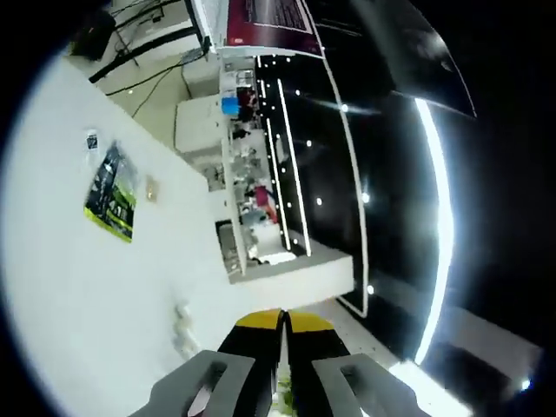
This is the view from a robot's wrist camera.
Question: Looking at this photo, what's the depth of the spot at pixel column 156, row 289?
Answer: About 29.4 centimetres

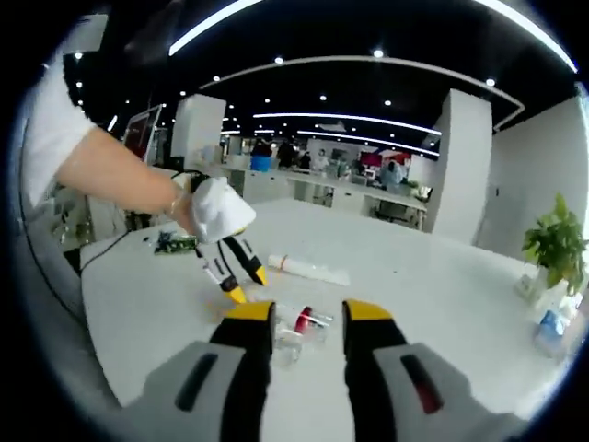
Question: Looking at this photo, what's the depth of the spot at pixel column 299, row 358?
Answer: About 20.8 centimetres

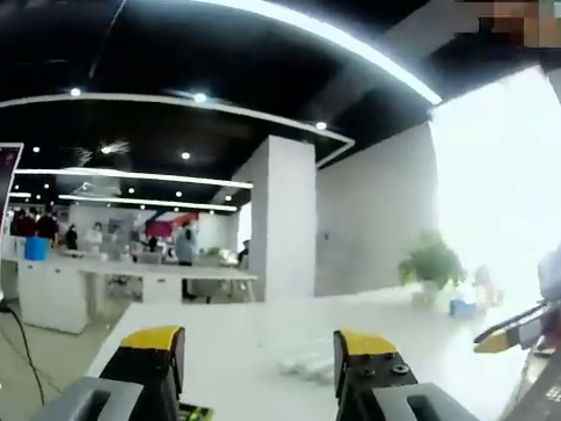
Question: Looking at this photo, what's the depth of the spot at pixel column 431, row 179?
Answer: About 180.8 centimetres

